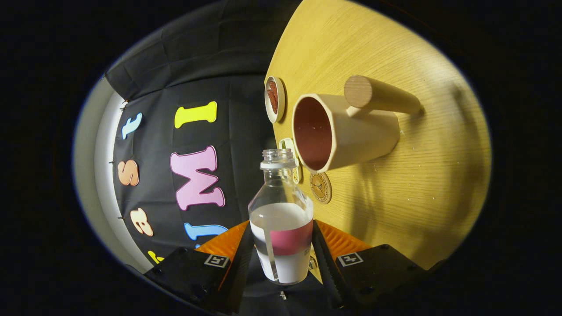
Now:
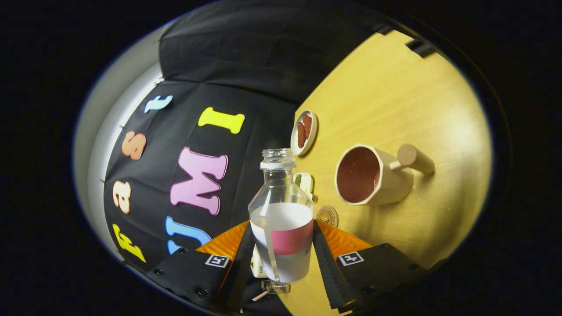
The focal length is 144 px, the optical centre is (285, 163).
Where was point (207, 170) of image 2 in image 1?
[199, 167]
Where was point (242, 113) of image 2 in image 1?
[213, 100]
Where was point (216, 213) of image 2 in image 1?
[223, 203]
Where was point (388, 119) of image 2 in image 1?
[347, 61]
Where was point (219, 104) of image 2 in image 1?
[188, 100]
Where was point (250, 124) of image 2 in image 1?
[224, 108]
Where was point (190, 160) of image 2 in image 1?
[181, 163]
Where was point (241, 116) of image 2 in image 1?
[213, 103]
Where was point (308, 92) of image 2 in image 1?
[270, 60]
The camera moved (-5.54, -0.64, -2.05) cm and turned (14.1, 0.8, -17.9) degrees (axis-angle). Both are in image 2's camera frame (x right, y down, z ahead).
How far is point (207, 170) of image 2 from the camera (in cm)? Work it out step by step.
Match in image 1: (199, 167)
Lens distortion: too large to triangulate
Depth by eye ≈ 64.8 cm
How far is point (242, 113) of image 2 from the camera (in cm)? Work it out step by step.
Match in image 1: (213, 100)
Lens distortion: too large to triangulate
Depth by eye ≈ 83.1 cm
